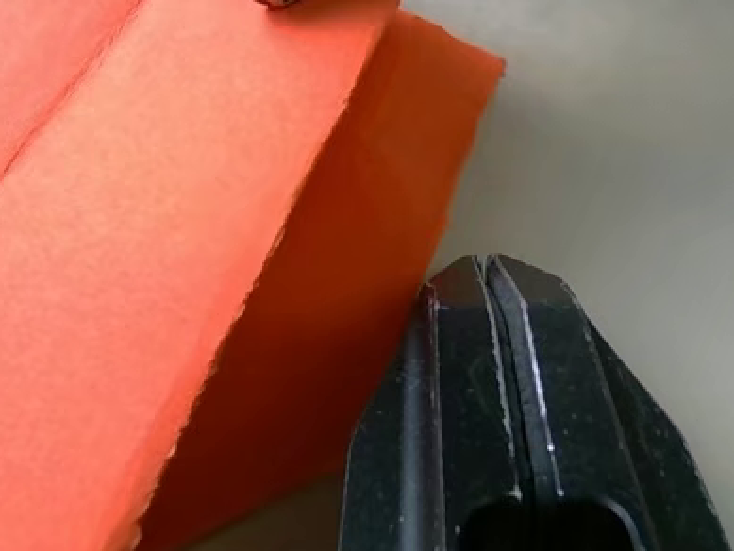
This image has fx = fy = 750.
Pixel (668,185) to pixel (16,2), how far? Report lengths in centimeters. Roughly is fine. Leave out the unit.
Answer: 10
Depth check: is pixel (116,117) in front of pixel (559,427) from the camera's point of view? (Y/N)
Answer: N
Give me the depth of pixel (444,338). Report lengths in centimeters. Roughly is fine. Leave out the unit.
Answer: 7
